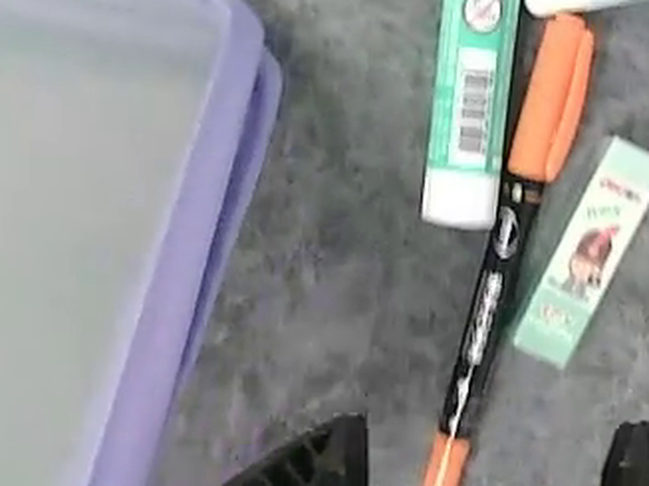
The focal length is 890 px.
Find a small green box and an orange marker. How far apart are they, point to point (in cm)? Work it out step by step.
Small green box: pixel (616, 201), depth ≈ 23.1 cm
Orange marker: pixel (562, 64), depth ≈ 22.9 cm
Gap across the image ≈ 3.7 cm
Depth gap = 23.1 - 22.9 = 0.2 cm
Distance = sqrt(gap across the image^2 + depth gap^2) = sqrt(3.7^2 + 0.2^2) = 3.7 cm
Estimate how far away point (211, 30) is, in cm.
23.3
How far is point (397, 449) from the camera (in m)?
0.258
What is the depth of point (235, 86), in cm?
21.6
